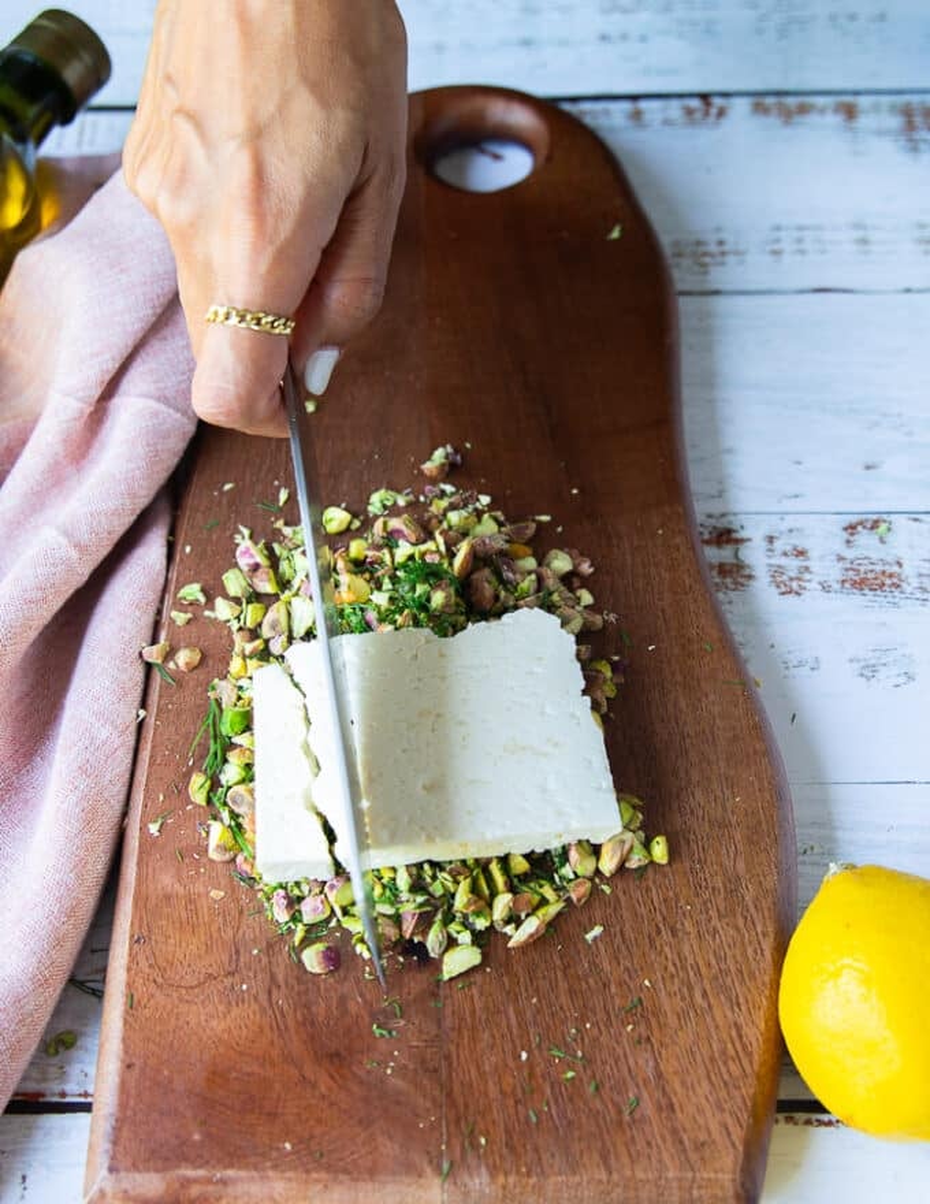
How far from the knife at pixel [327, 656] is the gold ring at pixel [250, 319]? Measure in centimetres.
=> My estimate is 8.5 centimetres.
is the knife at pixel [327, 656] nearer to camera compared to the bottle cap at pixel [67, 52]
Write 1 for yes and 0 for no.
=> 1
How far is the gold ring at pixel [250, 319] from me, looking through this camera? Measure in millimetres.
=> The gold ring at pixel [250, 319] sits about 451 millimetres away.
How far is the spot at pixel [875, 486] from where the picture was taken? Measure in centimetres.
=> The spot at pixel [875, 486] sits about 57.2 centimetres away.
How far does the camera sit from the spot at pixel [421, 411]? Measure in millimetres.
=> That's 561 millimetres.
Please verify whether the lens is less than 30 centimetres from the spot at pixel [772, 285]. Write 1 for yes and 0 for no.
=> 0
